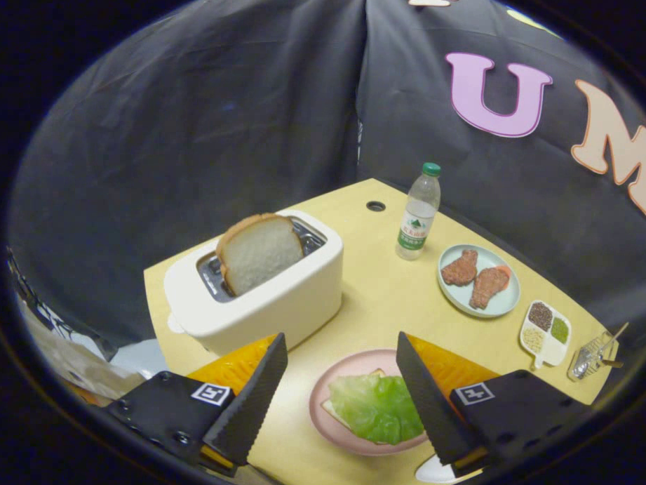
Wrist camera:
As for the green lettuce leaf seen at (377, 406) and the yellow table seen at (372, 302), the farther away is the yellow table.
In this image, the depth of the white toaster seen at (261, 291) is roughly 203 millimeters.
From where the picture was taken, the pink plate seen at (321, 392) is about 239 millimeters away.
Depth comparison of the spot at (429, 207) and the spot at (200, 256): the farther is the spot at (429, 207).
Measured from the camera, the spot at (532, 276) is 394 millimeters away.
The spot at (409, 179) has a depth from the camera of 695 millimeters.
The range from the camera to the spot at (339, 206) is 622 millimeters.
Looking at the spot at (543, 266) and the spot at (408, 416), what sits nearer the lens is the spot at (408, 416).
